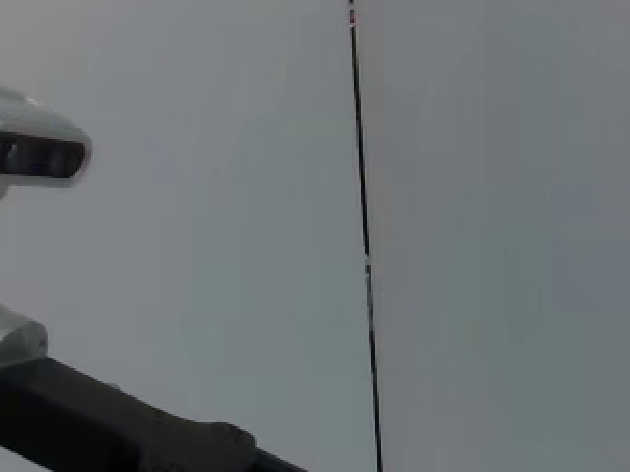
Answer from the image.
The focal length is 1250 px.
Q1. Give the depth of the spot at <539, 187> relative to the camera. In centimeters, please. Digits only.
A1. 81.0

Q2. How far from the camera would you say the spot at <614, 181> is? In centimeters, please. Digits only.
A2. 74.0

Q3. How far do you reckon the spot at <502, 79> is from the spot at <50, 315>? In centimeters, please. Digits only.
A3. 36.8

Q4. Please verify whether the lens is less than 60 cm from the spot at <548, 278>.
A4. no

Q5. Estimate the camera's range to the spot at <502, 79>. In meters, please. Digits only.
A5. 0.837

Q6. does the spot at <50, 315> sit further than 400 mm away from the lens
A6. yes

